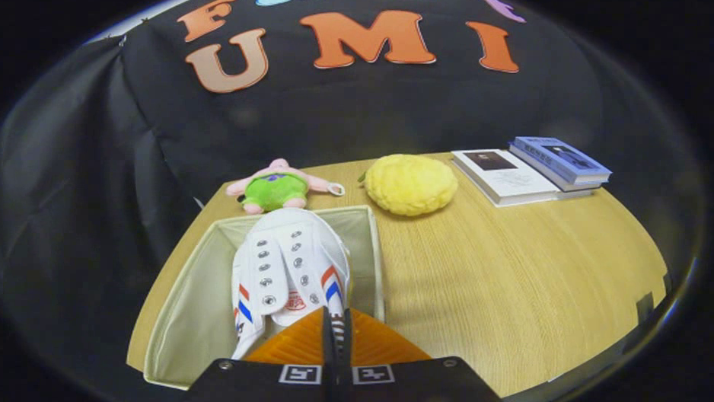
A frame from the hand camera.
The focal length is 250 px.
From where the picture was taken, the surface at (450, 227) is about 16.5 inches away.
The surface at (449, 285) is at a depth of 12.4 inches.
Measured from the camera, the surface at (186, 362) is 5.7 inches away.
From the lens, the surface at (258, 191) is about 18.5 inches away.
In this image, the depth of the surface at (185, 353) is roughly 6.0 inches.
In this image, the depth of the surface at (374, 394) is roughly 2.0 inches.
